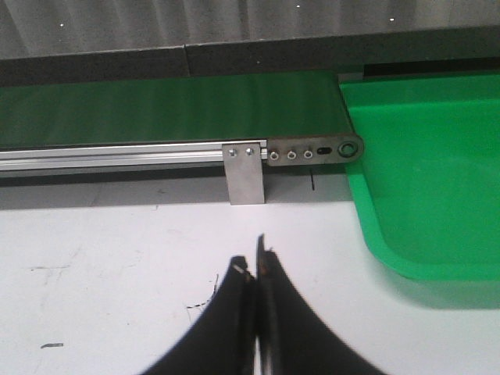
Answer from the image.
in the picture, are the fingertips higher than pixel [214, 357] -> Yes
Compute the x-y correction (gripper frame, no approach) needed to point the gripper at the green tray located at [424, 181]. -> Right by 16.5 cm, down by 6.3 cm
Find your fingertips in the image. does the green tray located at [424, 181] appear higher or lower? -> Higher
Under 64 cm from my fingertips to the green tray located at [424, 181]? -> Yes
